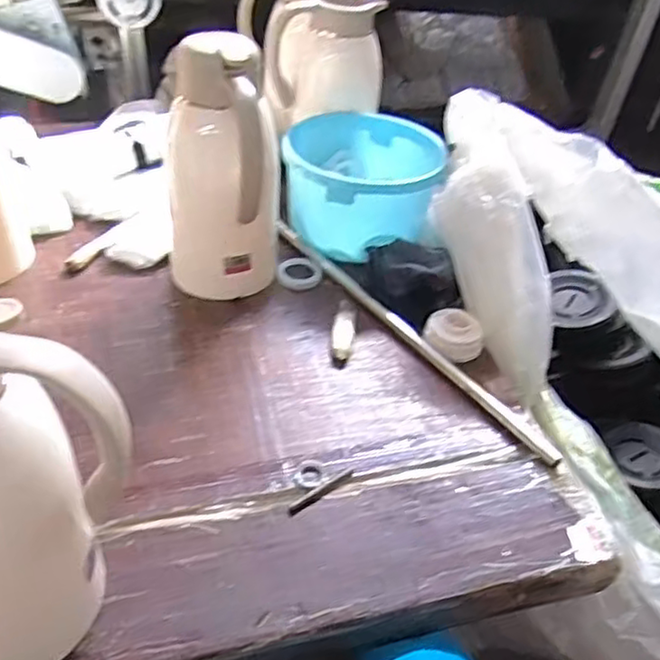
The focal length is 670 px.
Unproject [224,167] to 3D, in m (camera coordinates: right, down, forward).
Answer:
(-0.117, -0.180, 0.745)

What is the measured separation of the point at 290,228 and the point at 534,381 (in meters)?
0.382

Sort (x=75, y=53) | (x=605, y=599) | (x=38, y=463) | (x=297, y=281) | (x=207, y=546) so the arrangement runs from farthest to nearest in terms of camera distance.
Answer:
1. (x=75, y=53)
2. (x=297, y=281)
3. (x=605, y=599)
4. (x=207, y=546)
5. (x=38, y=463)

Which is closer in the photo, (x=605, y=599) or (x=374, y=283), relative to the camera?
(x=605, y=599)

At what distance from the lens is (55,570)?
45.7 centimetres

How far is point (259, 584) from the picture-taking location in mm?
541

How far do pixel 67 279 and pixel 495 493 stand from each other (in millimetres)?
553

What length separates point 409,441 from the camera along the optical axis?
26.19 inches

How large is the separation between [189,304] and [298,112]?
0.383 metres

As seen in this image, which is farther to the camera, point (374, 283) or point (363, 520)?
point (374, 283)

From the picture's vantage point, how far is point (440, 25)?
2.698 m

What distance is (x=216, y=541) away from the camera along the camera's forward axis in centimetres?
56.8

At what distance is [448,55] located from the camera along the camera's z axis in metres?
2.676

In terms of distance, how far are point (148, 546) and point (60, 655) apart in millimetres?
103

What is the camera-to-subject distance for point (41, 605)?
460 mm

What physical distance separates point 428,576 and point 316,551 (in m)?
0.094

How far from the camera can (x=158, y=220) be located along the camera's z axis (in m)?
0.885

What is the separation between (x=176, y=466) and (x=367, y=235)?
394 millimetres

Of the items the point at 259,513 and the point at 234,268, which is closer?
the point at 259,513

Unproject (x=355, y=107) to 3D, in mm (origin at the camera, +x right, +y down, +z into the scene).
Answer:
(38, -328, 987)

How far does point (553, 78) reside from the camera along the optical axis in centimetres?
247.3

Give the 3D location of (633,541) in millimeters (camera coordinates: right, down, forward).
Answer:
(283, 197, 625)

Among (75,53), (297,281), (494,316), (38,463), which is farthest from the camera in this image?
(75,53)
